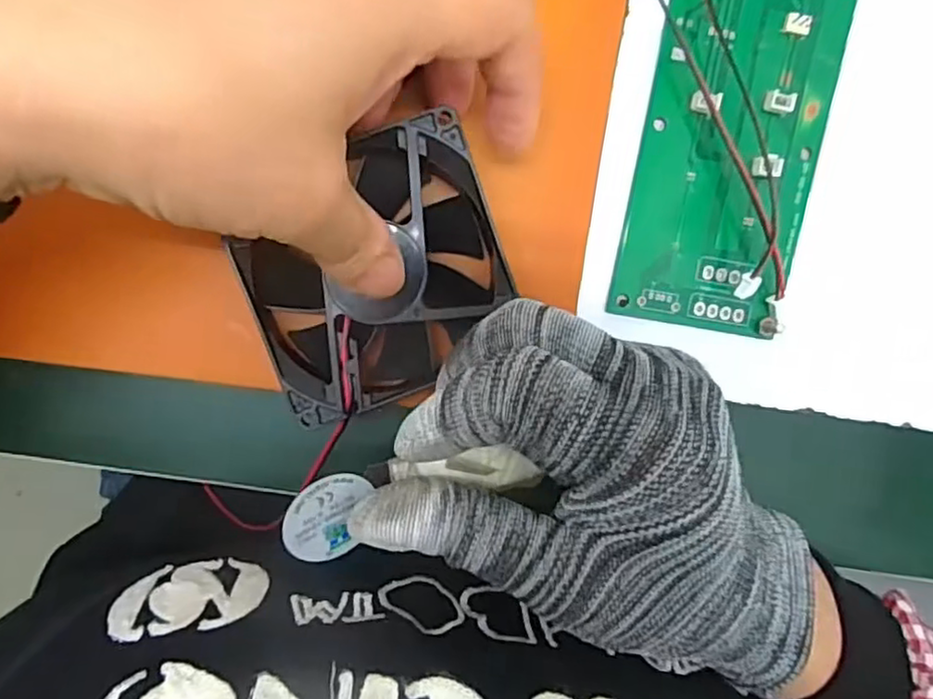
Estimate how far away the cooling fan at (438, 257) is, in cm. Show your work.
Endpoints: (254, 319), (494, 224)
Real size ~ 8.4 cm
Size in the image = sqrt((494 - 254)**2 + (319 - 224)**2) = 258 px
Focal length ~ 670 px
Distance from the camera = focal length * real size / size in the image = 670 * 8.4 / 258 = 21.8 cm
